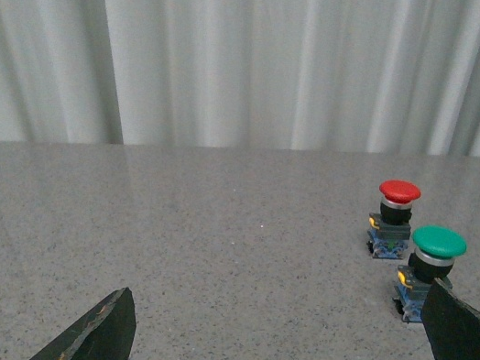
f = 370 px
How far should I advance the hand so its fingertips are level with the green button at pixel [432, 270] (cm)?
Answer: 13.9 cm
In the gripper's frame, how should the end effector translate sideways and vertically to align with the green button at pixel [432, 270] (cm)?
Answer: right 13.5 cm, down 10.3 cm
